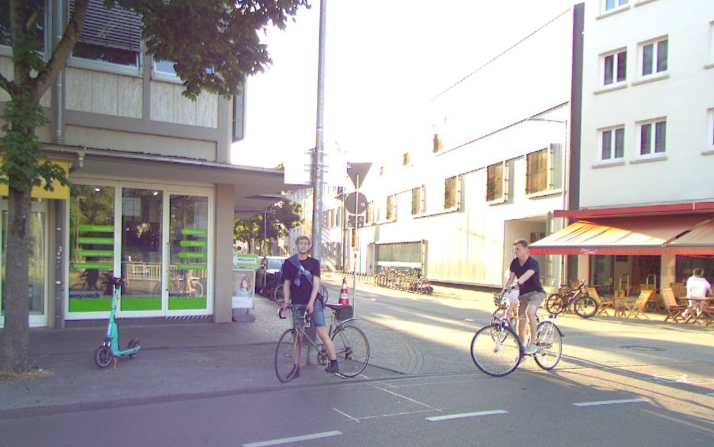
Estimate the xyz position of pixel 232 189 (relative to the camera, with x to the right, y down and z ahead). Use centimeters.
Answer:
(-315, -82, 1569)

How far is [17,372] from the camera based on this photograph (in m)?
7.32

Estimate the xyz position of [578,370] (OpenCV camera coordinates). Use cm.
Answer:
(308, 202, 939)

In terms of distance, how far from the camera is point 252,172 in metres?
12.5

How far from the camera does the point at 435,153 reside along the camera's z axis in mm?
41928

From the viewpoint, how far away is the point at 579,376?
9.00 meters

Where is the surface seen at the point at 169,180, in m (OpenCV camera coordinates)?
(-4.06, -0.91, 13.28)

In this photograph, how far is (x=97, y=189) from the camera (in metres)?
15.2

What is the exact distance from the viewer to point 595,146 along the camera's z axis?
87.8ft

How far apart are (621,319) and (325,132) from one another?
13.6 meters

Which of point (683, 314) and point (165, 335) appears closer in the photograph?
point (165, 335)

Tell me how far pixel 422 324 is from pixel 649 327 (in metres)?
5.83

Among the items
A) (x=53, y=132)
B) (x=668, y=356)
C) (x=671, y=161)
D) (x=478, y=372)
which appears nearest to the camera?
(x=478, y=372)

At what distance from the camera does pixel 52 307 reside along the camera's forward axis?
37.9ft

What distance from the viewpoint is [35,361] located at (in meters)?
8.28

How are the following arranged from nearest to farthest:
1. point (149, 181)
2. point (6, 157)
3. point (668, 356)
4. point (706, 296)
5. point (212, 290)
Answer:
1. point (6, 157)
2. point (668, 356)
3. point (149, 181)
4. point (212, 290)
5. point (706, 296)

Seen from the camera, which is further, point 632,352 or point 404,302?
point 404,302

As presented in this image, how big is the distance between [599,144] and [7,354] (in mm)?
24069

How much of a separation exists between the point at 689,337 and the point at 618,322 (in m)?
3.61

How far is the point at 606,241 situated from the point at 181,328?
15.5 meters

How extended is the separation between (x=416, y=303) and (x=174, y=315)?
13.5 m

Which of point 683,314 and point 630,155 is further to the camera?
point 630,155

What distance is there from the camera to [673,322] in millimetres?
18588
